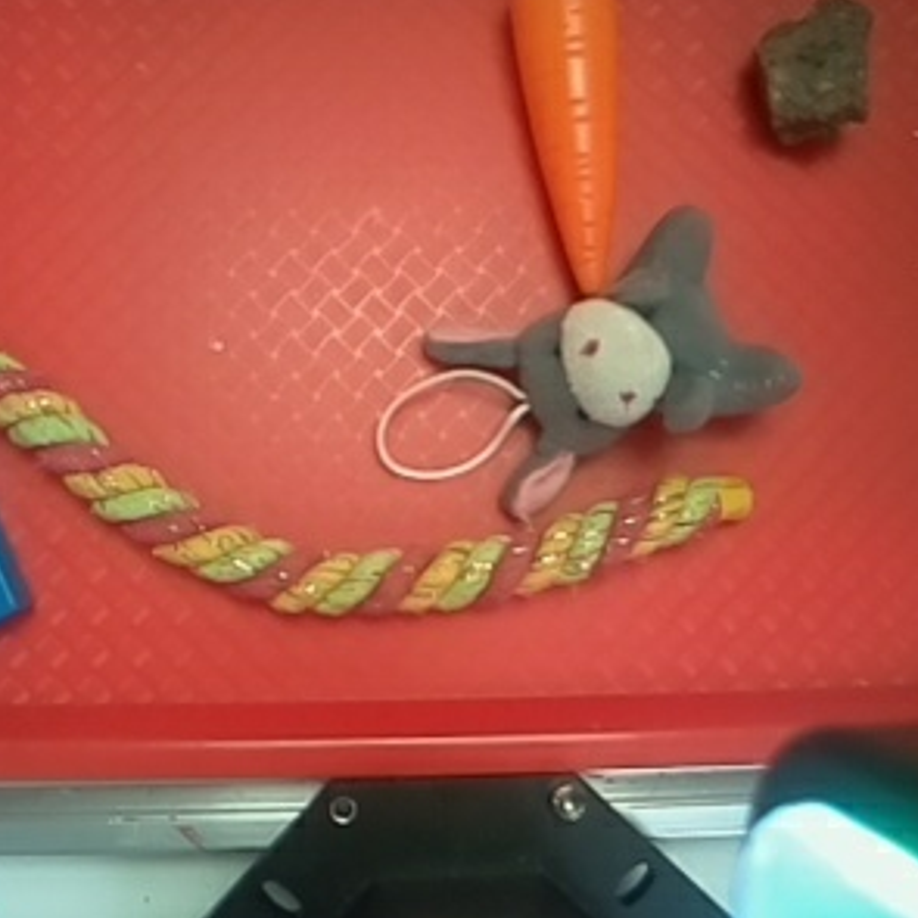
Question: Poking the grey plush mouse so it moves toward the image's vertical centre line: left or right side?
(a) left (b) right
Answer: b

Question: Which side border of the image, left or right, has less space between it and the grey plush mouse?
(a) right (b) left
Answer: a

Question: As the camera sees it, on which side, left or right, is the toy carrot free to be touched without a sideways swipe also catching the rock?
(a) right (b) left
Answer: b

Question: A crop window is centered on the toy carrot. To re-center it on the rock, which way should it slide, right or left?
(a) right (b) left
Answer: a

